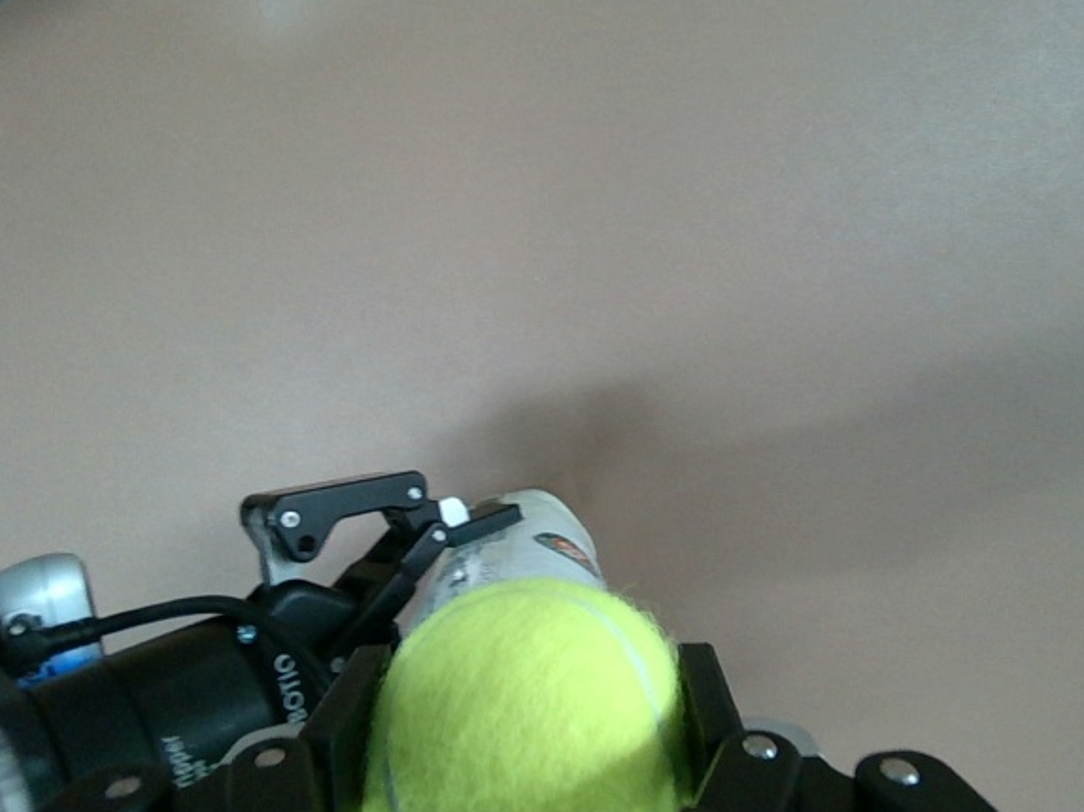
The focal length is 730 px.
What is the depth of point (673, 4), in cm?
35.5
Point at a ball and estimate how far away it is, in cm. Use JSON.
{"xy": [525, 716], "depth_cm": 12.0}
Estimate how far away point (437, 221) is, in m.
0.399
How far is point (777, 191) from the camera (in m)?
0.356
